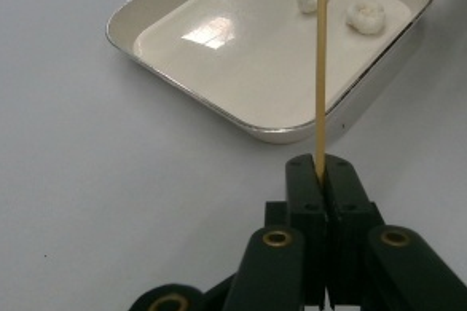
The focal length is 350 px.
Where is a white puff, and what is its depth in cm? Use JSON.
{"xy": [365, 15], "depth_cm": 19.3}
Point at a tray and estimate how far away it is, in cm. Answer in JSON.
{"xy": [215, 29], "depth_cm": 21.4}
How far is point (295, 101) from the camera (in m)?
0.176
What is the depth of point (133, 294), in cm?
13.0
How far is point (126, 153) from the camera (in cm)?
16.7
